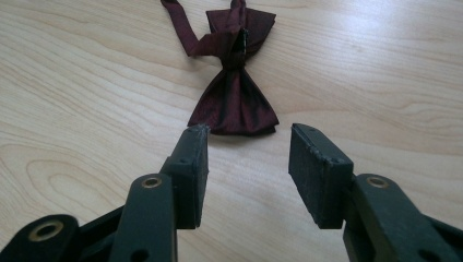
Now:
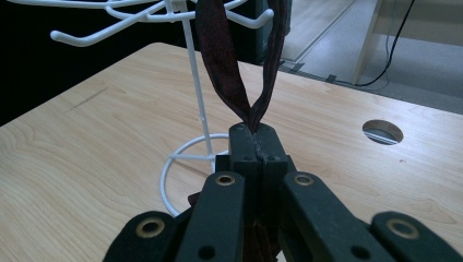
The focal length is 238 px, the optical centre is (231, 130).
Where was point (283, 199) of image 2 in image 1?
on the gripper
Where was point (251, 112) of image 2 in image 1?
moved
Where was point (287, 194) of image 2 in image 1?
on the gripper
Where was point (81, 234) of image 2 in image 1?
out of view
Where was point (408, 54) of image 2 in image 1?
out of view
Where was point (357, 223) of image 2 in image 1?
on the gripper
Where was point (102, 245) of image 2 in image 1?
out of view
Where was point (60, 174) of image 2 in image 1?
out of view
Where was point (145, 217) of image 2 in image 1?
on the gripper
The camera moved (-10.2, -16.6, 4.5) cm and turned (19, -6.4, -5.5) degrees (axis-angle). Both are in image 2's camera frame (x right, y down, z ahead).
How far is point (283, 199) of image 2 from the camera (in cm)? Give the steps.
Match in image 1: it moves with the camera, so can't triangulate
Estimated depth ≈ 7.6 cm
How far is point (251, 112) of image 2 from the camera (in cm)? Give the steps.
Match in image 1: it moved, so can't triangulate
Estimated depth ≈ 10.8 cm
